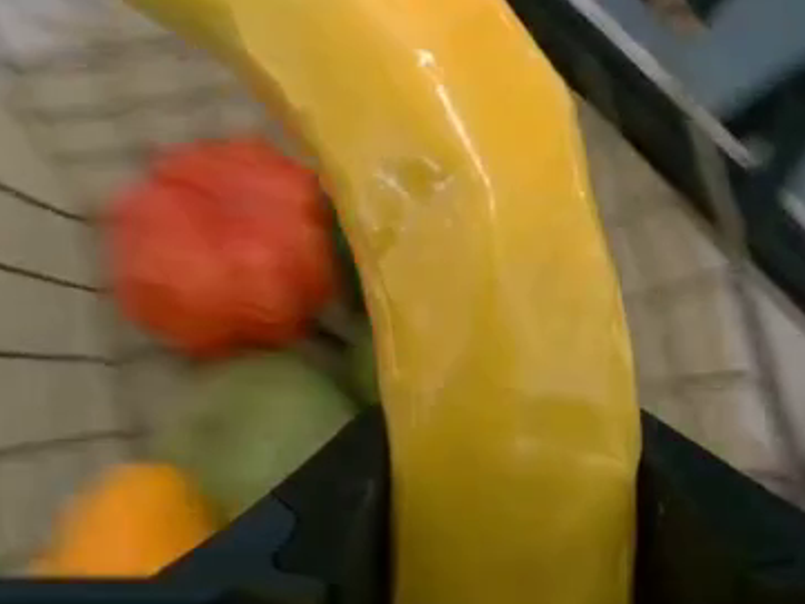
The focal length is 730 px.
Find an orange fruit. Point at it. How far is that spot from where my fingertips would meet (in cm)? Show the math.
Where the fingertips would meet: pixel (482, 433), depth ≈ 10.9 cm
Orange fruit: pixel (137, 520), depth ≈ 19.4 cm
Forward = object depth − fingertip depth = 19.4 − 10.9 = 8.5 cm
Right of the fingertips ≈ -8.4 cm
Down from the fingertips ≈ 3.8 cm
Distance = √(forward² + right² + down²) = √(8.5² + (-8.4)² + 3.8²) = 12.5 cm
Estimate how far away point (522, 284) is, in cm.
7.8
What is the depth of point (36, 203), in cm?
29.2
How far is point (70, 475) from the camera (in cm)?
27.6
